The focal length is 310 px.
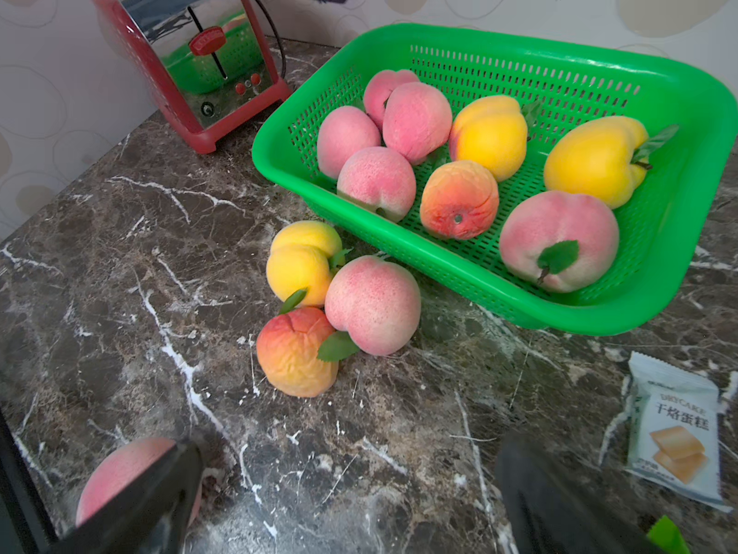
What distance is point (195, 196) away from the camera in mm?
452

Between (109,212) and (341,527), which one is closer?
(341,527)

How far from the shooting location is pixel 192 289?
37.2 cm

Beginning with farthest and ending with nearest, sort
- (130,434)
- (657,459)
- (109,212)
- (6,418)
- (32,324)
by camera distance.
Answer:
(109,212)
(32,324)
(6,418)
(130,434)
(657,459)

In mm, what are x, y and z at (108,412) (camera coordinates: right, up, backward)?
(-277, -134, -315)

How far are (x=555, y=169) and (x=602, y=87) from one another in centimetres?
8.5

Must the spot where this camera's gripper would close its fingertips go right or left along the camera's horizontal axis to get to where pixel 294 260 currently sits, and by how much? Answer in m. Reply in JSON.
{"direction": "left", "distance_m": 0.064}

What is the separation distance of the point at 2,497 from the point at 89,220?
35.0 cm

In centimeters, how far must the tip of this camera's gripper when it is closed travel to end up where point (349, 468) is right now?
19.2

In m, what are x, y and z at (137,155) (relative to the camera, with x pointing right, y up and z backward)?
(-0.417, 0.204, -0.532)

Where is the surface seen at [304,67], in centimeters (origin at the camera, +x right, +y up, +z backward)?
(-12.3, 36.8, -57.3)

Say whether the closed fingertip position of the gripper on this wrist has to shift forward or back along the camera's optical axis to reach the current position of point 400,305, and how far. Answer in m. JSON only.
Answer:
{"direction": "forward", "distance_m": 0.149}

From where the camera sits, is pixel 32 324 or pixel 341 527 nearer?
pixel 341 527

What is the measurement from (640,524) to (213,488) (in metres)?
0.32

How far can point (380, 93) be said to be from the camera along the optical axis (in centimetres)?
37.1

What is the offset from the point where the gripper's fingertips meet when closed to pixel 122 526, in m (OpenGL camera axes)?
(-0.046, 0.002, 0.035)

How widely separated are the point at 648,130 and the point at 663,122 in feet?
0.04

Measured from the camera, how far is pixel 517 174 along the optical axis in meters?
0.37

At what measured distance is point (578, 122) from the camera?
0.34m

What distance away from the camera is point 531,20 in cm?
43.5

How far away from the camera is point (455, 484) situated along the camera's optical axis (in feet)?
0.80

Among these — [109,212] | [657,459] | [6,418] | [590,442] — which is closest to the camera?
[657,459]

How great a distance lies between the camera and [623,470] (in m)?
0.23

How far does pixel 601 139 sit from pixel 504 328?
0.569ft

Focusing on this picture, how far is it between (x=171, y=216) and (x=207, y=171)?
0.288ft

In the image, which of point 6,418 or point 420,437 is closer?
point 420,437

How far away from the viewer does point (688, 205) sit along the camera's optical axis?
21.4cm
